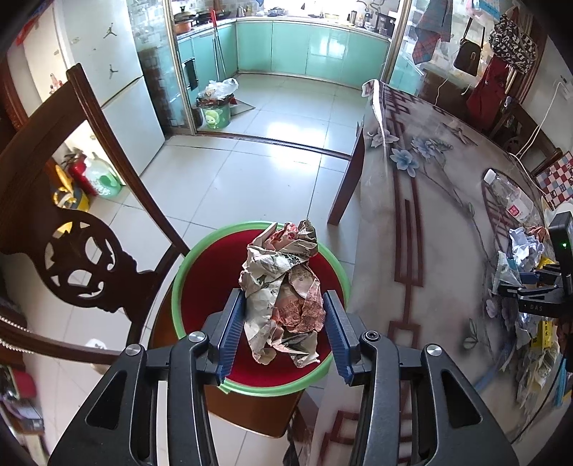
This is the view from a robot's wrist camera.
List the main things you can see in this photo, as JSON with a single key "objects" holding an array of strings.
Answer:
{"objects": ["black gripper", "crumpled paper", "round red container with a green rim", "dark wooden chairs", "table with a floral-patterned cover", "clear plastic bottle", "hanging bags", "white tiled floor", "teal kitchen cabinets", "small green bin with a bag in it"]}
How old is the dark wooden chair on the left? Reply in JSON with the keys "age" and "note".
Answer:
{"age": null, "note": "The photo doesn't show how old the chair is, so I can't tell."}
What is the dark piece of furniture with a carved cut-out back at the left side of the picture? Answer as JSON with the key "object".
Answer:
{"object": "wooden chair"}
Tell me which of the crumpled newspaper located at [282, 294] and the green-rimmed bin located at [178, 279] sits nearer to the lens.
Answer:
crumpled newspaper
